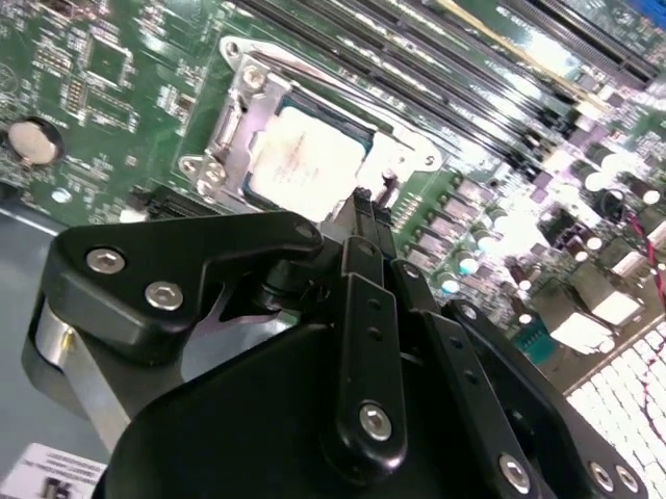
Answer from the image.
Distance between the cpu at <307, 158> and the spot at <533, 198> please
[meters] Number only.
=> 0.104
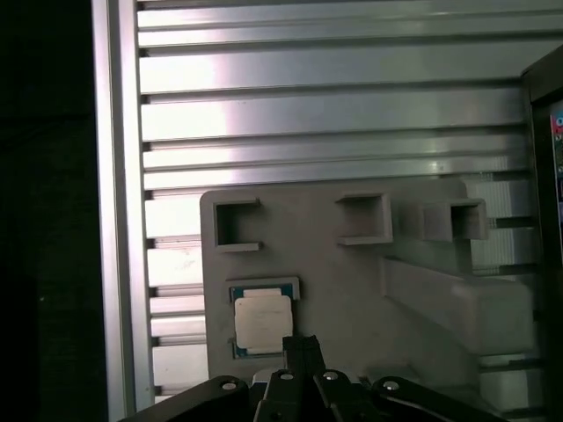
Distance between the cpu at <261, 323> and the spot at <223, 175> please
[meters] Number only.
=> 0.122
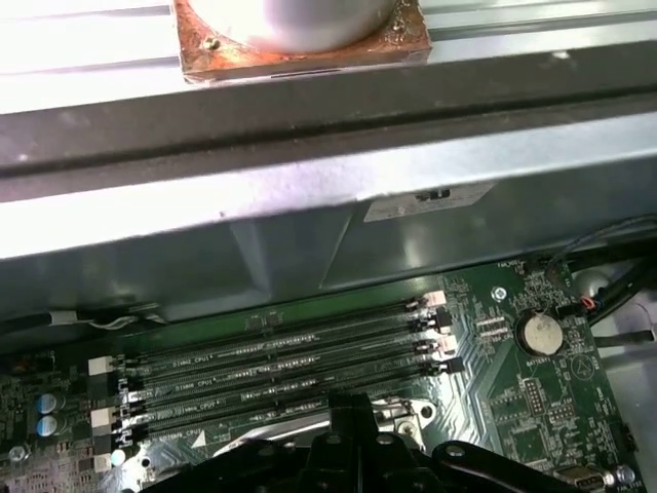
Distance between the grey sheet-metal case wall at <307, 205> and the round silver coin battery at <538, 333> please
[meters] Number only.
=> 0.187
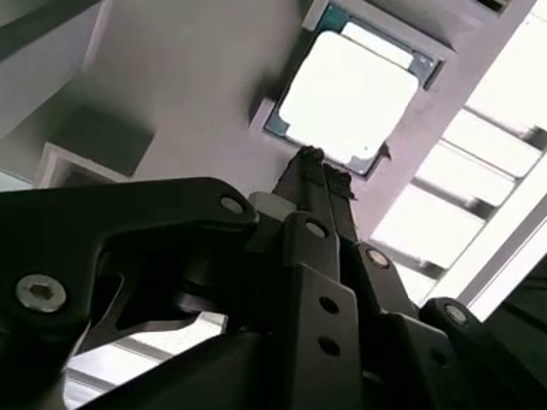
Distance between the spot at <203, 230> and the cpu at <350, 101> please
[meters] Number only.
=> 0.127
